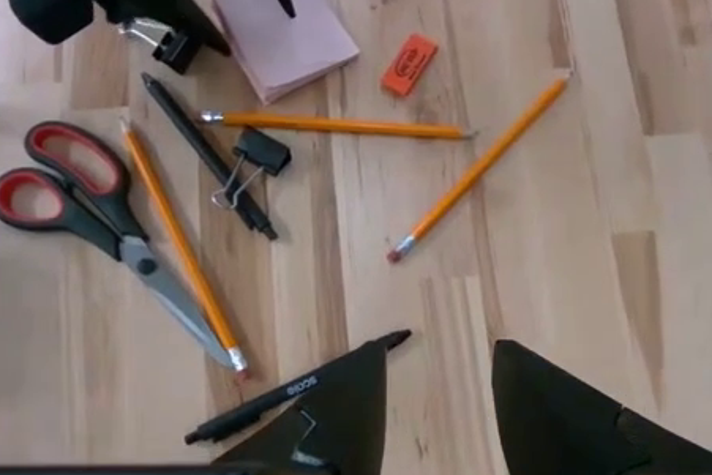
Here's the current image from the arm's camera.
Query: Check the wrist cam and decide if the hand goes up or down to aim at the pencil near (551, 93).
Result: Up
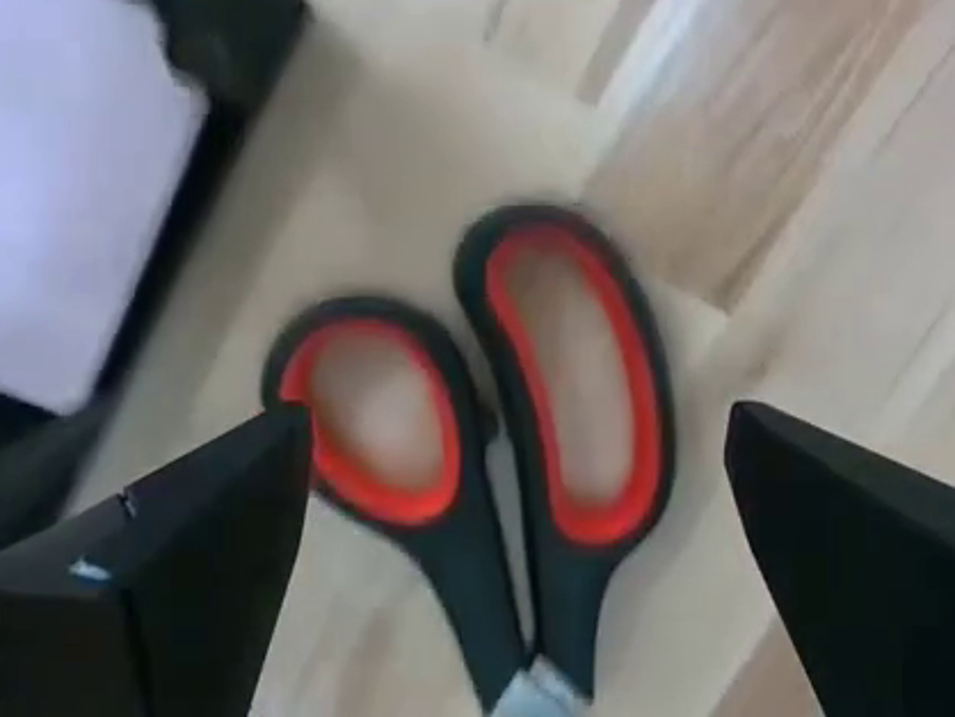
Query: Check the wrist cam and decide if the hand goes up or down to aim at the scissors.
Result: Down
